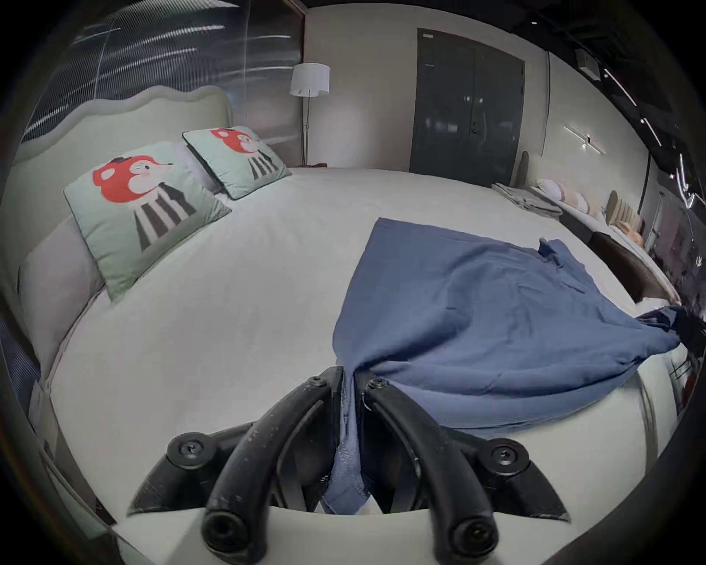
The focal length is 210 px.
(1) How far off is the spot at (x=345, y=144) from whoever took this picture?
Solution: 2.228 m
(2) What's the 3D distance the spot at (x=218, y=232) to the spot at (x=204, y=263)?
Solution: 0.142 m
(3) distance camera the spot at (x=297, y=300)
Solution: 0.267 m
(4) Compare the depth of the spot at (x=316, y=327) and the spot at (x=479, y=229); which is closer to the camera?
Solution: the spot at (x=316, y=327)
(5) From this vantage point, how far off is the spot at (x=218, y=232)?
Solution: 0.433 m
(6) How far would I have to move to get from the spot at (x=479, y=229) to the spot at (x=297, y=300) in a straight line?
Solution: 0.477 m
(7) Along the viewing direction, how far away is the spot at (x=288, y=363)?
Solution: 0.197 m
